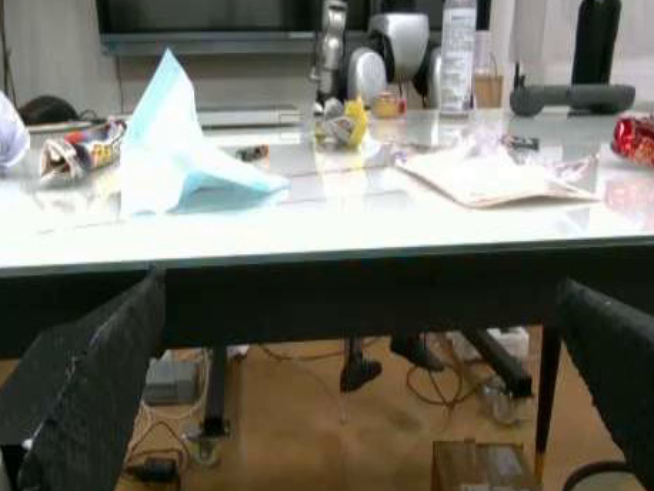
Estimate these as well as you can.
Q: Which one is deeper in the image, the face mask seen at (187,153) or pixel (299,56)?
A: Pixel (299,56) is farther.
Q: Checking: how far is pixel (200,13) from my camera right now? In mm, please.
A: I'd say 2310 mm.
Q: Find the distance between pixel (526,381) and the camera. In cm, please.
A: The depth is 143.1 cm.
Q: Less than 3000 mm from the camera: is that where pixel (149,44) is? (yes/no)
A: Yes
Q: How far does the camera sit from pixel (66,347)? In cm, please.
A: I'd say 8.5 cm.
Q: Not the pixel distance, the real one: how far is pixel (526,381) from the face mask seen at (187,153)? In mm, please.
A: ~1369 mm
